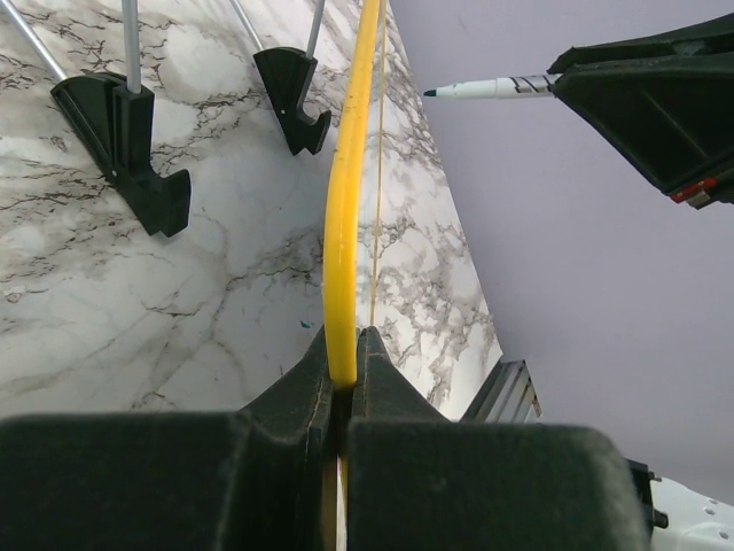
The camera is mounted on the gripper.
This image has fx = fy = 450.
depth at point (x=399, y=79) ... 56 cm
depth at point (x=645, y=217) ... 56 cm
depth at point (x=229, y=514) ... 4 cm
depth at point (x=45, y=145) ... 18 cm
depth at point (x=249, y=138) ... 29 cm
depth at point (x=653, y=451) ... 62 cm
